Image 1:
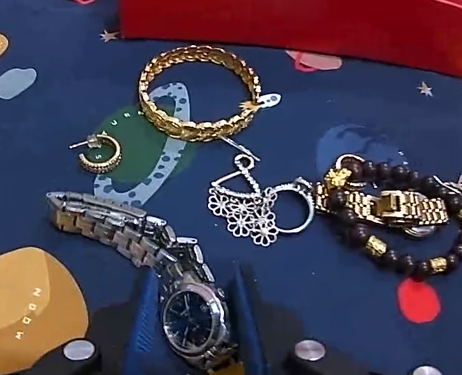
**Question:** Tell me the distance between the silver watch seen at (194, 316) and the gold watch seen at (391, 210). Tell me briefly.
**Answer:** About 8.7 centimetres, straight-line.

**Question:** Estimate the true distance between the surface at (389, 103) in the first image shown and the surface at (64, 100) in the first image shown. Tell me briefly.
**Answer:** They're about 16.7 centimetres apart.

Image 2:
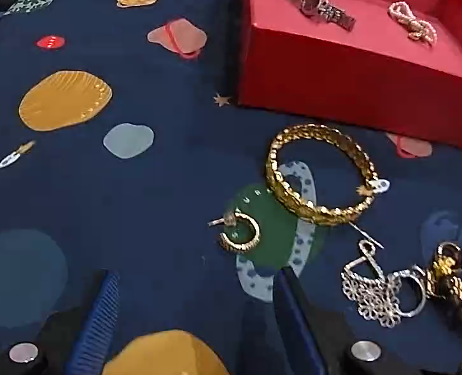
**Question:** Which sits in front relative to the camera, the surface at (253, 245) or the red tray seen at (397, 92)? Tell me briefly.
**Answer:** The surface at (253, 245) is closer.

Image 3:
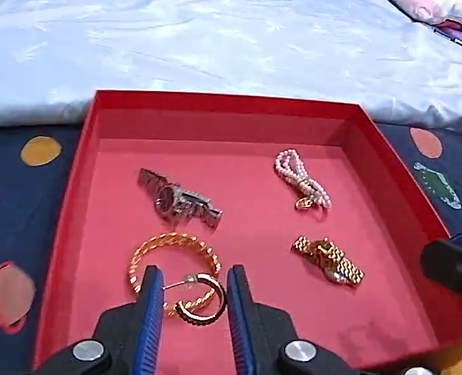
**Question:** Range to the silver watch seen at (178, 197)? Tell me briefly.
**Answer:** Around 26.9 centimetres.

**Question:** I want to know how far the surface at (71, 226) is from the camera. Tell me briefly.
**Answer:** Roughly 21.5 centimetres from the viewpoint.

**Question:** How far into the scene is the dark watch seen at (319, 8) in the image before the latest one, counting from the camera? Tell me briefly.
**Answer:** It's about 29.7 centimetres away.

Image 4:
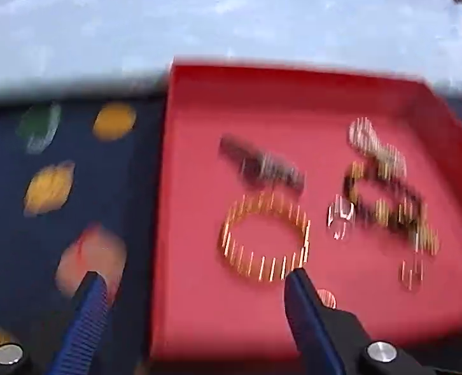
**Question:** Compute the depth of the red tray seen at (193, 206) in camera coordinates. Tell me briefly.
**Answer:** It's roughly 26.0 centimetres from the lens.

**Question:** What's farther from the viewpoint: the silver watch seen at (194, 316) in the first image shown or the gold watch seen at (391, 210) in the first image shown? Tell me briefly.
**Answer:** I'd go with the gold watch.

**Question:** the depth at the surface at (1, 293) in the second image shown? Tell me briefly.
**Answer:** About 12.4 centimetres.

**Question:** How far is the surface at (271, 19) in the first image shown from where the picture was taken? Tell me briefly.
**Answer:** Close to 19.1 centimetres.

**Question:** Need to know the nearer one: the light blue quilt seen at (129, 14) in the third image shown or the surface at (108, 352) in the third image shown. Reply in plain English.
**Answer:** The surface at (108, 352) in the third image shown, it seems.

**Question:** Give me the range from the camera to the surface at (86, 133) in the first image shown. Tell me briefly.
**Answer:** I'd say 15.9 centimetres.

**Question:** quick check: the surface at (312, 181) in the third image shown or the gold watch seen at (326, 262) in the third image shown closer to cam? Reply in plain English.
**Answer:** The gold watch seen at (326, 262) in the third image shown, by the look of it.

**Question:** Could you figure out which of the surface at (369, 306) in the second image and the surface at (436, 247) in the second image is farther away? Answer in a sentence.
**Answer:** My answer is the surface at (436, 247) in the second image.

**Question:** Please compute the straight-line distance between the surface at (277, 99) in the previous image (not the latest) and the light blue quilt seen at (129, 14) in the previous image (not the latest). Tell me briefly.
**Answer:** 27.8 centimetres

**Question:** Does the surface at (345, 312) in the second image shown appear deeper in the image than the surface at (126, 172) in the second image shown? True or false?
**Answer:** false

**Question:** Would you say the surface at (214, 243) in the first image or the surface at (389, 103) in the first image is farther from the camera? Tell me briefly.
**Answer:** The surface at (389, 103) in the first image.

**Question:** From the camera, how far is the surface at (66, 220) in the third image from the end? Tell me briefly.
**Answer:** About 15.0 centimetres.

